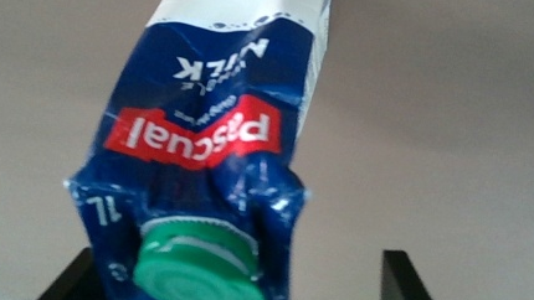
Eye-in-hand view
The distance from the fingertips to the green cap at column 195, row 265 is 56 mm.
